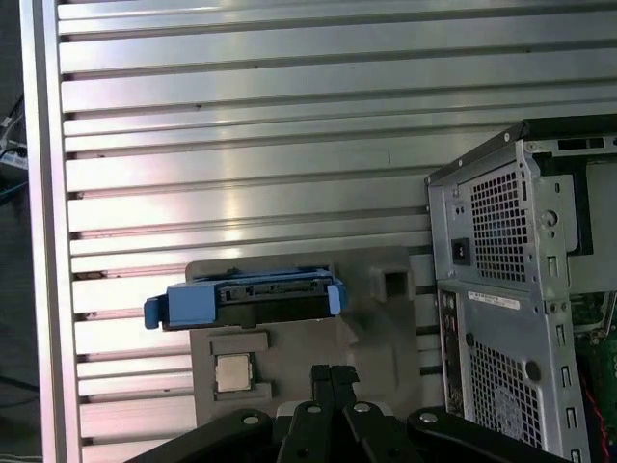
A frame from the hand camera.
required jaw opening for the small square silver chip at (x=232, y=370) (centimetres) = 3.6
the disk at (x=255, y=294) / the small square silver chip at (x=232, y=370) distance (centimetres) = 16.6
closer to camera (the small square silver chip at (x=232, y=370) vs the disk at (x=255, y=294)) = disk
